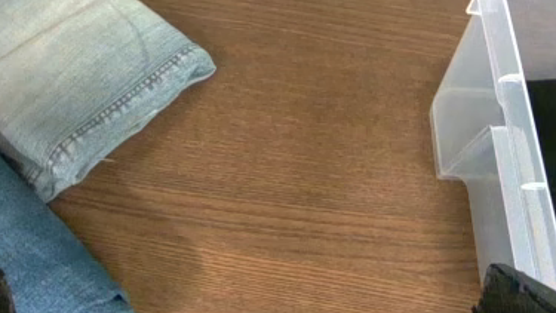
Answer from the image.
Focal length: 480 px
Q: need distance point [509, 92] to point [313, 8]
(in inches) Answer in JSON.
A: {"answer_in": 8.7}
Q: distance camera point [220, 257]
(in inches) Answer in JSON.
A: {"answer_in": 12.4}
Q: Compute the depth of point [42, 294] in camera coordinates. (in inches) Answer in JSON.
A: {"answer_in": 9.7}
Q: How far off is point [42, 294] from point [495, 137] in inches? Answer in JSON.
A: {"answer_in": 9.1}
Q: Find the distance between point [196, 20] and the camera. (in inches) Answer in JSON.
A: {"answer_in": 15.3}
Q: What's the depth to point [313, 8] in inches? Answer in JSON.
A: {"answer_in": 15.6}
